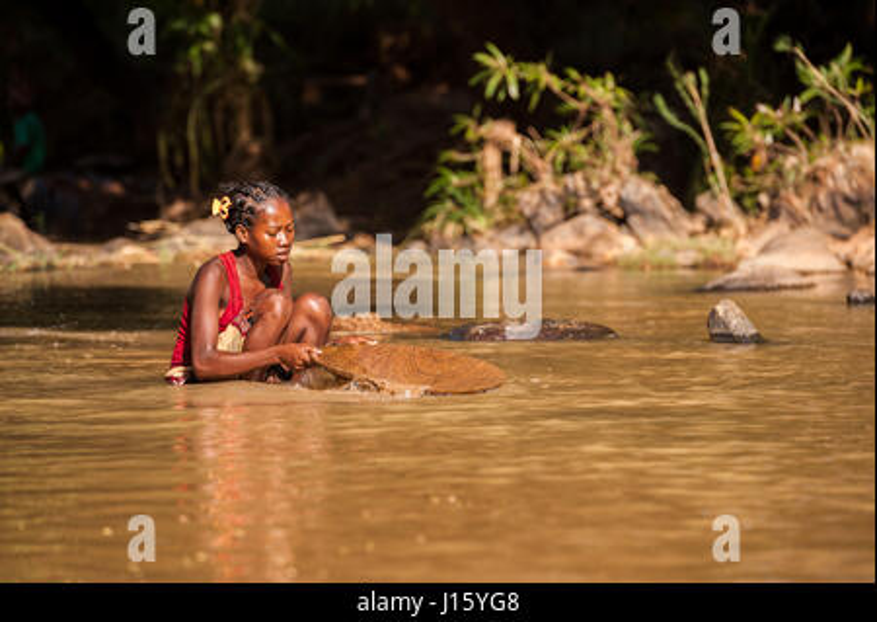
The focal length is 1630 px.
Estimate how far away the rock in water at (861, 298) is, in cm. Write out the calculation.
Endpoints: (845, 297), (874, 297)
Physical size ≈ 19.5 cm
Size in pixels = 874 − 845 = 29 px
Distance from the camera = focal length × physical size / size in pixels = 1630 × 19.5 / 29 = 1096.0 cm
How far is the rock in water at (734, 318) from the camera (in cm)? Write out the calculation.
Endpoints: (708, 336), (762, 336)
Physical size ≈ 28.8 cm
Size in pixels = 762 − 708 = 54 px
Distance from the camera = focal length × physical size / size in pixels = 1630 × 28.8 / 54 = 869.3 cm
